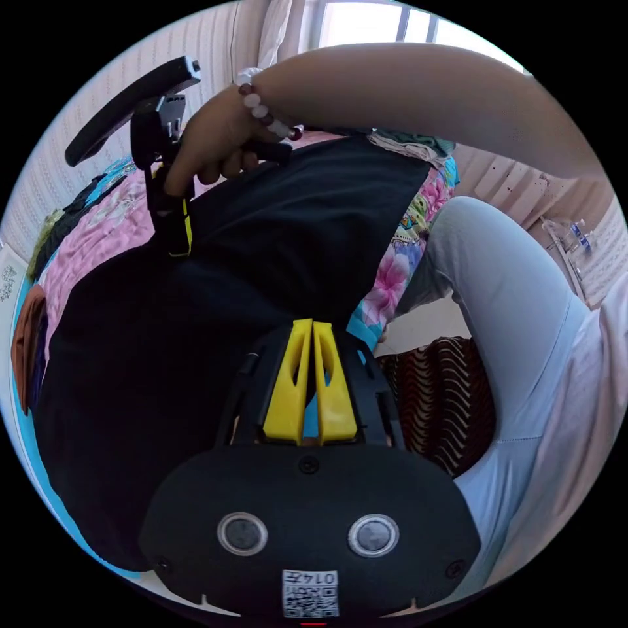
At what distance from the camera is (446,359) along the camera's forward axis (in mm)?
241

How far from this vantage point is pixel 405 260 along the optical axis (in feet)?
0.90

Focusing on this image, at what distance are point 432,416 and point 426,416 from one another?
0.01 metres

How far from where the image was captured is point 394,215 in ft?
0.74

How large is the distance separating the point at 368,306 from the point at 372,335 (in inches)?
1.57

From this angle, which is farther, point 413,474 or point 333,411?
point 333,411

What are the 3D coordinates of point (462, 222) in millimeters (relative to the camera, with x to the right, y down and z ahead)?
(283, -189, 259)

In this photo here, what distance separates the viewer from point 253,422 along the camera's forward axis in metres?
0.06

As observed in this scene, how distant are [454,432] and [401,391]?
14.1 centimetres

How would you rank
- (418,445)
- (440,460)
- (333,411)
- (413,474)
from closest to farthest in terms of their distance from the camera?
(413,474) < (333,411) < (440,460) < (418,445)

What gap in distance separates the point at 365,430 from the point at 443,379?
0.819 feet

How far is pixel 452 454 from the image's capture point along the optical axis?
177mm

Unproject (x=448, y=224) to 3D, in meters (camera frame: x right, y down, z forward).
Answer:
(0.272, -0.197, 0.290)

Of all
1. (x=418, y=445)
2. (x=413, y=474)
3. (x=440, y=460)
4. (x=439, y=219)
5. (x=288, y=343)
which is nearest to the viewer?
(x=413, y=474)

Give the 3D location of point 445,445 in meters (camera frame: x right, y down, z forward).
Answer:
(0.192, 0.184, 0.196)

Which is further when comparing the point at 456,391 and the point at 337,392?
the point at 456,391

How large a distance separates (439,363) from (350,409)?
0.839ft

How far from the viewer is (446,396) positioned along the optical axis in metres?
0.22

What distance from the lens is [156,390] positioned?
0.13 m

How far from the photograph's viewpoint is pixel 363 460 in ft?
0.15

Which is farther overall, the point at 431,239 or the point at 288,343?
the point at 431,239

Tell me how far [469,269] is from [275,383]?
33.9 centimetres

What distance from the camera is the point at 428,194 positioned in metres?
0.36
